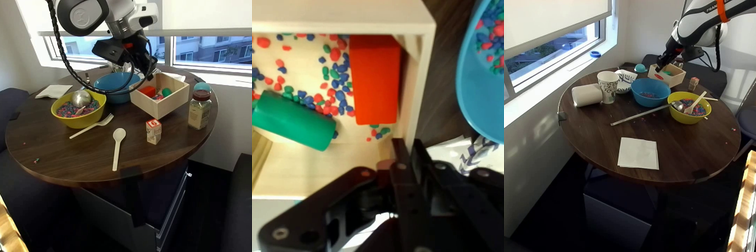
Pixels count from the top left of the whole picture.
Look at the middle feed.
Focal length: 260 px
the red block at x=374, y=81 observed depth (centimetres): 16.6
point-to-point distance the surface at x=475, y=59–the green cylinder at x=291, y=120 (centimetres): 15.9
sensor-to-green cylinder at x=291, y=120 distance (centimetres): 19.5
depth reading for the surface at x=475, y=59 (centimetres): 22.2
the surface at x=477, y=103/the surface at x=276, y=20 farther from lens: surface at x=477, y=103
the surface at x=480, y=96 distance from the red block at x=374, y=81 (centimetres): 10.1
camera depth of the surface at x=267, y=193 (centimetres): 18.9
